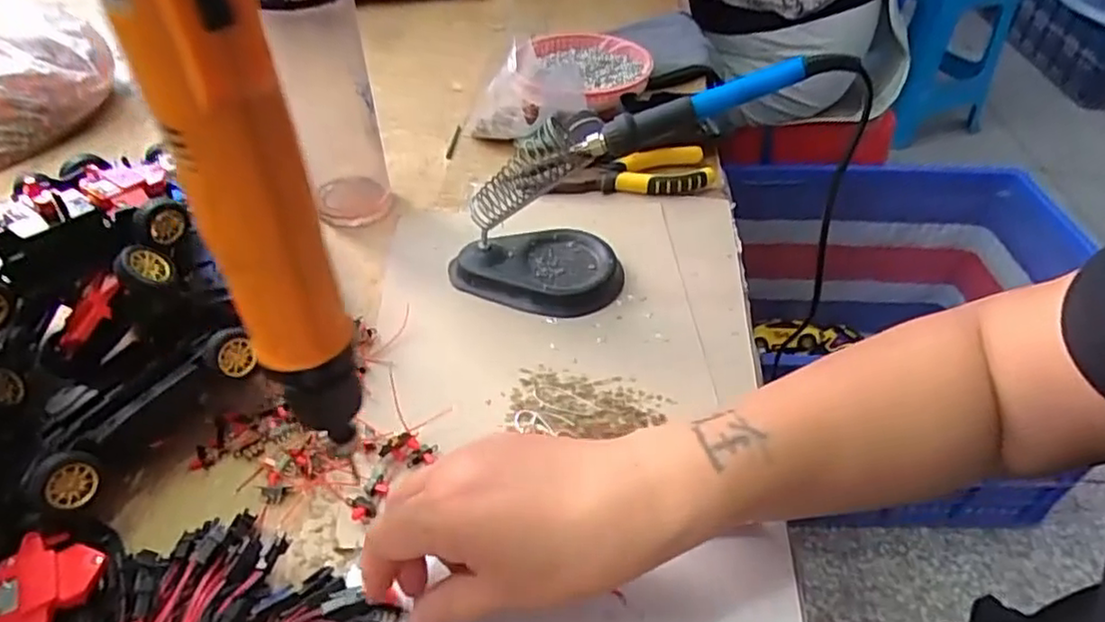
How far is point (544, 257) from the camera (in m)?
0.401
